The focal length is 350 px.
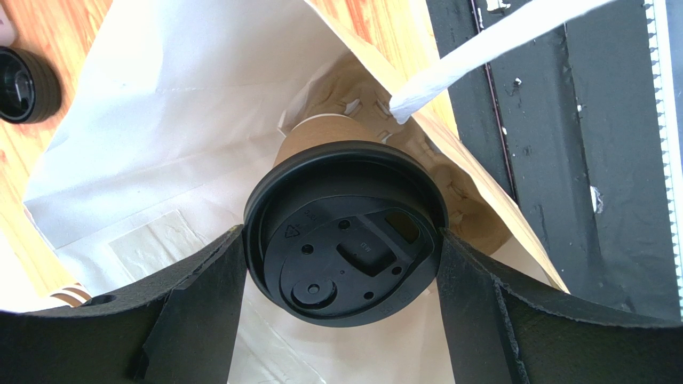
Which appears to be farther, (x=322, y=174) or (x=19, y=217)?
(x=19, y=217)

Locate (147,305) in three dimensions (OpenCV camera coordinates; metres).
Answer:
(-0.041, 0.023, 0.071)

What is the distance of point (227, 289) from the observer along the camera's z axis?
0.386 feet

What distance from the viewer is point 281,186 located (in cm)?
12.9

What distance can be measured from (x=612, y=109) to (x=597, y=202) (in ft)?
0.274

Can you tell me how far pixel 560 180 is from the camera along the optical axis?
319mm

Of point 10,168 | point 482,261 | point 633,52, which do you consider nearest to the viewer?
point 482,261

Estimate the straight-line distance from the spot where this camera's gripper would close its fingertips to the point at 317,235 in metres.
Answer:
0.026

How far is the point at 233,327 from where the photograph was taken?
125 mm

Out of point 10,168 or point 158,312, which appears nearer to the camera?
point 158,312

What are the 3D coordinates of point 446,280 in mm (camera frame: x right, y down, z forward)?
(39, 33, 134)

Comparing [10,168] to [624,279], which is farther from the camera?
[10,168]

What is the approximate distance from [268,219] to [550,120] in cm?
28.8

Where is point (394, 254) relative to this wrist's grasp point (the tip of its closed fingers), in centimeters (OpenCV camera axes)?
(1.9, 0.4, -1.4)

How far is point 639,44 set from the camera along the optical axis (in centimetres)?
27.6

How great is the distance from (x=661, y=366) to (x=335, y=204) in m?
0.089

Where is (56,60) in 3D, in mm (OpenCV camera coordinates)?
(-364, -169, 430)

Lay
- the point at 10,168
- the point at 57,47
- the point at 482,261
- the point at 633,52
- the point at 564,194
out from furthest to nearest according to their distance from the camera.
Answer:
1. the point at 10,168
2. the point at 57,47
3. the point at 564,194
4. the point at 633,52
5. the point at 482,261

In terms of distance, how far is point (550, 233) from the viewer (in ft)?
1.104

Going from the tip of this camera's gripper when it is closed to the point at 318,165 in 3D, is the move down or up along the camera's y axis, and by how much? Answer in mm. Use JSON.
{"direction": "up", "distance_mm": 30}

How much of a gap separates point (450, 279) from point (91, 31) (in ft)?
1.617

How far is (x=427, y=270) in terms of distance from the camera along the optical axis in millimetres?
139

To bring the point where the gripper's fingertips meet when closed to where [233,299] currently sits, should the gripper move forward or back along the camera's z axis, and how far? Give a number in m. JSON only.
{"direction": "back", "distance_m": 0.025}

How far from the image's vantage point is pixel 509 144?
324 mm

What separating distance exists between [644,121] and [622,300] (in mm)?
173

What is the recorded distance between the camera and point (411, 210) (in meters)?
0.124

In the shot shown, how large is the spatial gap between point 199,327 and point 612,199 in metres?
0.357
